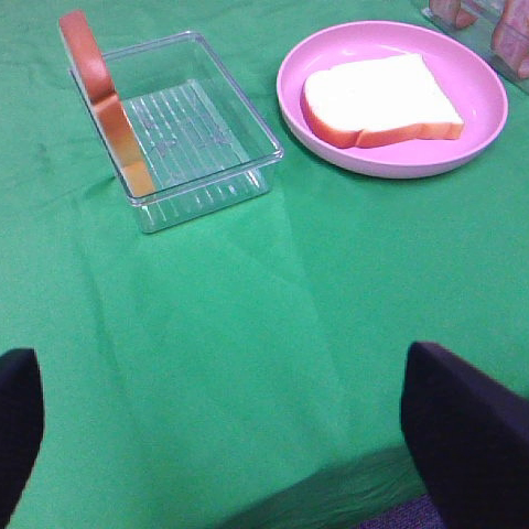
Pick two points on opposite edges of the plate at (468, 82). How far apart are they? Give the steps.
Actual size ≈ 20.7 cm
Opposite edges: (279, 99), (506, 99)
Apparent size = 506 − 279 = 227 px
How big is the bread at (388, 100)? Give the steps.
Actual size ≈ 13.3 cm
Opposite edges: (302, 109), (444, 95)
Apparent size = √((444 − 302)² + (109 − 95)²) = 143 px
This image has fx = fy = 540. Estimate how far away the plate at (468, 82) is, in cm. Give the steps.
Distance = focal length × actual size / apparent size = 540 × 20.7 / 227 = 49.2 cm
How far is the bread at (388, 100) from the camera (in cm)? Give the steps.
Distance = focal length × actual size / apparent size = 540 × 13.3 / 143 = 50.2 cm
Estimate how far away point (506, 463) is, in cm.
8.2
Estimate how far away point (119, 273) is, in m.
0.427
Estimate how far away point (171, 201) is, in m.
0.439
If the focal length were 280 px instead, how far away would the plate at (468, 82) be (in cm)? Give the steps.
Distance = focal length × actual size / apparent size = 280 × 20.7 / 227 = 25.5 cm
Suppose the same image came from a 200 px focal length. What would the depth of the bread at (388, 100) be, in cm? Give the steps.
Distance = focal length × actual size / apparent size = 200 × 13.3 / 143 = 18.6 cm
